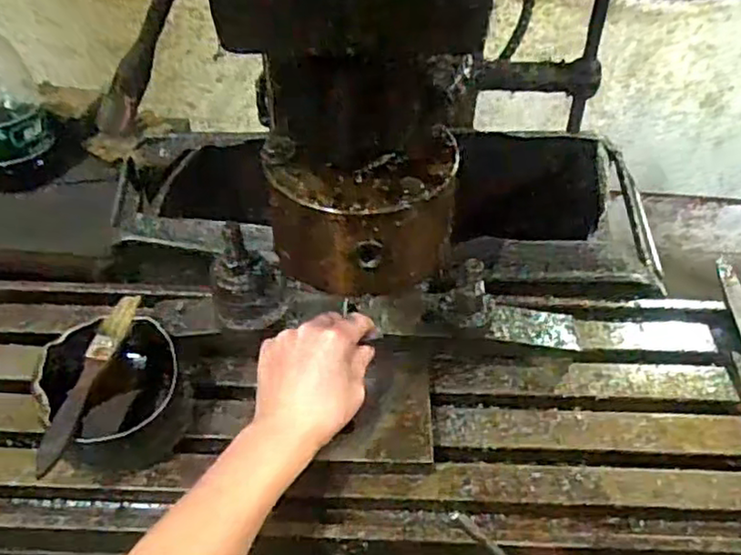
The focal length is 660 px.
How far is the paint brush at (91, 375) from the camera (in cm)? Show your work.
Edges: (134, 295), (36, 478)
Real size across the line of sight ≈ 14.9 cm
Size in the image = √((134 − 36)² + (478 − 295)²) = 208 px
Depth = focal length × real size ÷ size in the image = 660 × 14.9 ÷ 208 = 47.3 cm
